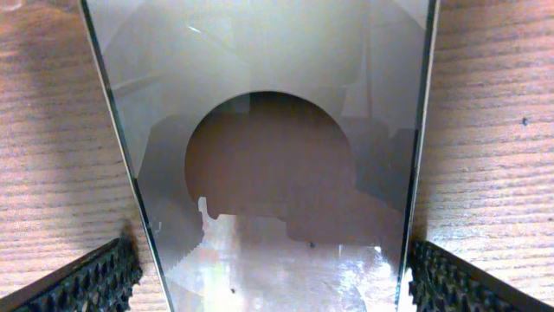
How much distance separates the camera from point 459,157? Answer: 82mm
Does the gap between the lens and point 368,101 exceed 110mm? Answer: nope
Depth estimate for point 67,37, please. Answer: 72mm
